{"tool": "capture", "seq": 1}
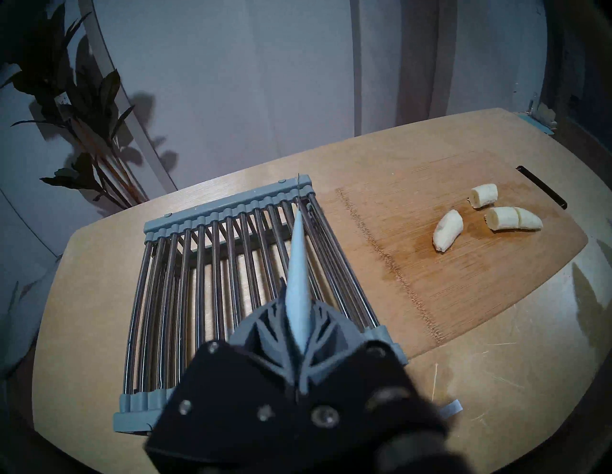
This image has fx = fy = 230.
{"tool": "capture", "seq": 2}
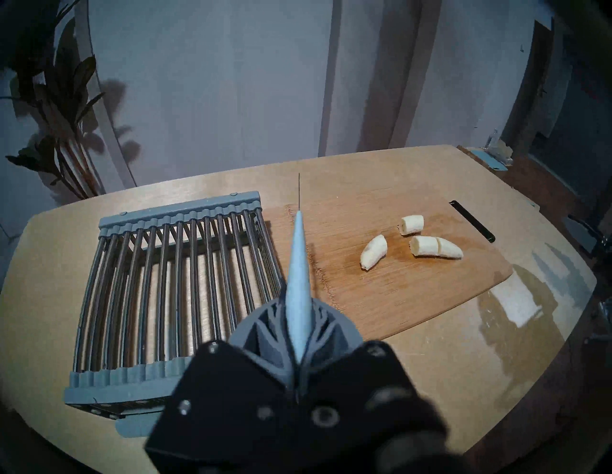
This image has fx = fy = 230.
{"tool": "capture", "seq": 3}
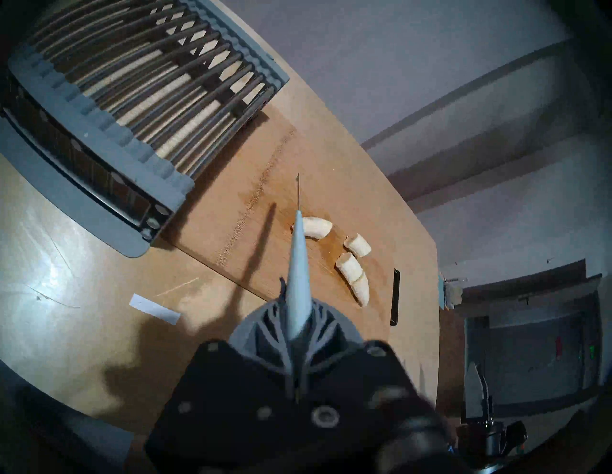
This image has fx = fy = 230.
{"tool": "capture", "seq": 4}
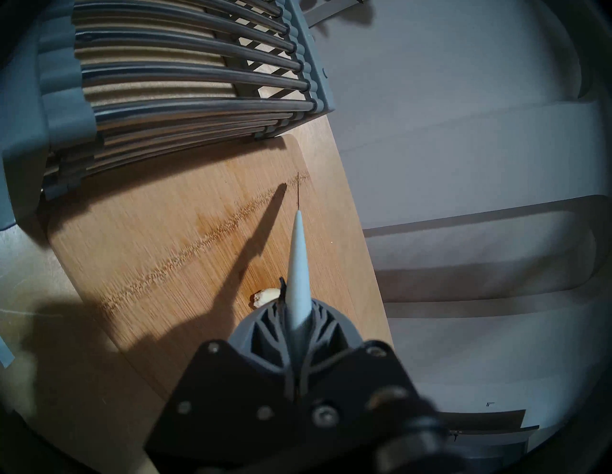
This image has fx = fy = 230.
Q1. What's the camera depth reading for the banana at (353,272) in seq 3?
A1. 330 mm

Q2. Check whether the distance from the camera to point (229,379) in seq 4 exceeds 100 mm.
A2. No

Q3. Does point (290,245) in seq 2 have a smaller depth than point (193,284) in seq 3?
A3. No

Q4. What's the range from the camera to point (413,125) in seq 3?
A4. 1510 mm

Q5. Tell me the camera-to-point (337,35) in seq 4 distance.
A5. 1196 mm

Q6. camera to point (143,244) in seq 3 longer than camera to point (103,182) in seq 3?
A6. Yes

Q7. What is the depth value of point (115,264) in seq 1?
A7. 361 mm

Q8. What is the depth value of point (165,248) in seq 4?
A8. 138 mm

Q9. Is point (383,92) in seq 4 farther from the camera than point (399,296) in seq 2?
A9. Yes

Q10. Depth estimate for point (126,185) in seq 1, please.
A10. 1193 mm

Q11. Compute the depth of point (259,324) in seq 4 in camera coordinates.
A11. 97 mm

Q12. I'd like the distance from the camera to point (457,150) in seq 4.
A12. 1097 mm

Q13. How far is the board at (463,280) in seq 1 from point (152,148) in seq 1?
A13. 1683 mm

